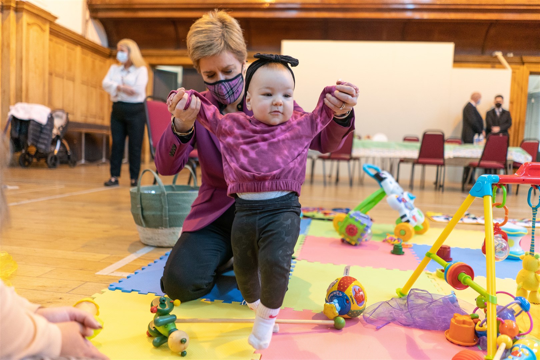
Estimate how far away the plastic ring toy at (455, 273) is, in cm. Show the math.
Endpoints: (443, 275), (474, 275)
Real size: about 9.7 cm
Size in the image = 474 - 443 = 31 px
Focal length: about 400 px
Distance = focal length * real size / size in the image = 400 * 9.7 / 31 = 125.2 cm
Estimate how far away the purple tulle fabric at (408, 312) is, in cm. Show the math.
Endpoints: (364, 310), (467, 314)
Real size: about 35.0 cm
Size in the image = sqrt((467 - 364)^2 + (314 - 310)^2) = 103 px
Distance = focal length * real size / size in the image = 400 * 35.0 / 103 = 135.9 cm
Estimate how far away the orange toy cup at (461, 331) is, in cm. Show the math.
Endpoints: (445, 337), (477, 337)
Real size: about 9.6 cm
Size in the image = 477 - 445 = 32 px
Distance = focal length * real size / size in the image = 400 * 9.6 / 32 = 120.0 cm
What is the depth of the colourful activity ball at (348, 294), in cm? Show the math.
Endpoints: (346, 275), (346, 318)
Real size: about 14.1 cm
Size in the image = 318 - 275 = 43 px
Distance = focal length * real size / size in the image = 400 * 14.1 / 43 = 131.2 cm
